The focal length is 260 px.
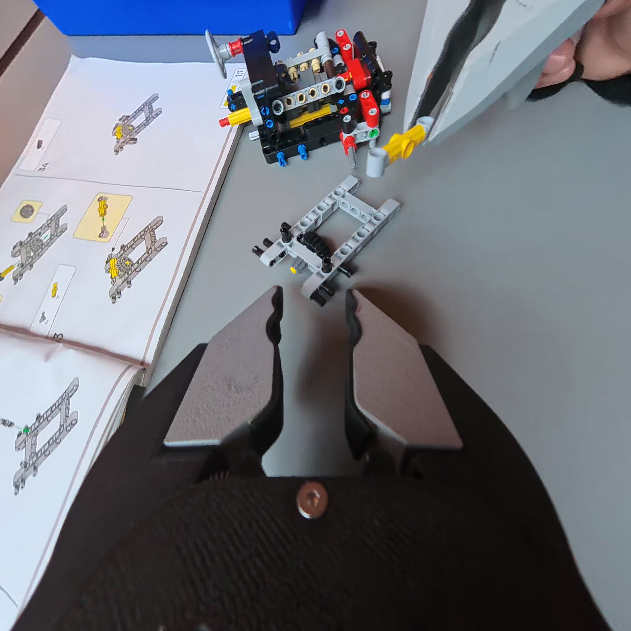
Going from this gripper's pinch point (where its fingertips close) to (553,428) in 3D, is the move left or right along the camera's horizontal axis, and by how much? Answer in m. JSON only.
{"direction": "right", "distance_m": 0.115}

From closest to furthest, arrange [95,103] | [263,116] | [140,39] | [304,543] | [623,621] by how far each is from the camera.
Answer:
[304,543] < [623,621] < [263,116] < [95,103] < [140,39]

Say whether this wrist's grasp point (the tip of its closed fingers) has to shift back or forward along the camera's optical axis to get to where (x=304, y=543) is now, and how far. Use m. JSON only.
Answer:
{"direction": "back", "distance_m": 0.108}

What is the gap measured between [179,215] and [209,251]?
3.6cm

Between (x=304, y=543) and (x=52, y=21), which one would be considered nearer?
(x=304, y=543)

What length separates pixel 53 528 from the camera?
0.447 ft

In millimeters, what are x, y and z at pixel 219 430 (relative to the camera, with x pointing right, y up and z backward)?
(-24, -29, -66)

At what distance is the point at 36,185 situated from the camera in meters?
0.217

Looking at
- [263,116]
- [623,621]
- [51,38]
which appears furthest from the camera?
[51,38]

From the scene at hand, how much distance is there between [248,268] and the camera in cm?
17.6

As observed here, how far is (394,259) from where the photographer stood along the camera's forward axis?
16.3 centimetres

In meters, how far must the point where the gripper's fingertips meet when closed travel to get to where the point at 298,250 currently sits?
0.026

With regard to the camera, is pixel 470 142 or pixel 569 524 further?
pixel 470 142

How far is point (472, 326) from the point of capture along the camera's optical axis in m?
0.146

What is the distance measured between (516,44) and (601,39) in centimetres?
12.9

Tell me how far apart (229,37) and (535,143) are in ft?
0.919

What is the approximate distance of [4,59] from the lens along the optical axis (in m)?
0.288

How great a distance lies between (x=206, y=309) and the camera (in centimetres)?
17.1

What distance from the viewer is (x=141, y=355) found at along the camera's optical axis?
0.163m

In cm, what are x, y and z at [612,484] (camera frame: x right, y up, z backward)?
(13.3, -7.6, -11.9)

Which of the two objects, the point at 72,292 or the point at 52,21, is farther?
the point at 52,21

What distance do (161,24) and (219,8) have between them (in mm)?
68

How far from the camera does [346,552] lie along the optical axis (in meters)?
0.043

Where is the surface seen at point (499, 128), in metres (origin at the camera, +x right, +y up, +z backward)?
(0.124, 0.126, -0.179)

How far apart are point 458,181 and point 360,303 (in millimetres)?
124

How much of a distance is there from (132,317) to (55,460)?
86 mm

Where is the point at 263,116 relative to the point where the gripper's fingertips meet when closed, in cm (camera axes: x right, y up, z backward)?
(-3.2, 11.0, -1.4)
